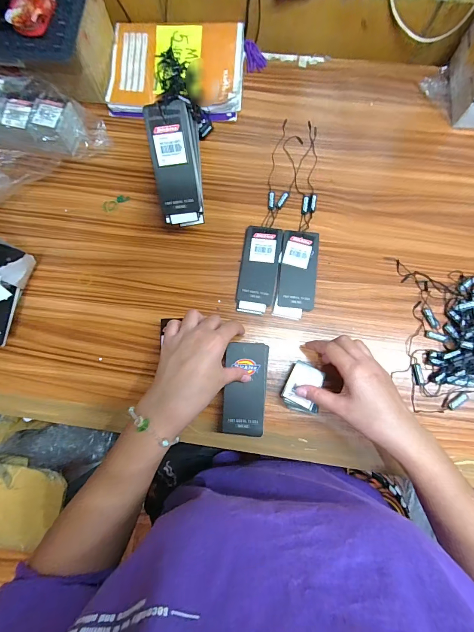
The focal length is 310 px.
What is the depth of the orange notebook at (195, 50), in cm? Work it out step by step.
Endpoints: (110, 73), (243, 73)
Physical span ~ 20.7 cm
Span in the image = 243 - 110 = 133 px
Depth = focal length * physical span / span in the image = 310 * 20.7 / 133 = 48.2 cm
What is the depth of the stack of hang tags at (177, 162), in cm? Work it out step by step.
Endpoints: (167, 101), (188, 226)
Physical span ~ 16.7 cm
Span in the image = sqrt((188 - 167)**2 + (226 - 101)**2) = 127 px
Depth = focal length * physical span / span in the image = 310 * 16.7 / 127 = 40.8 cm
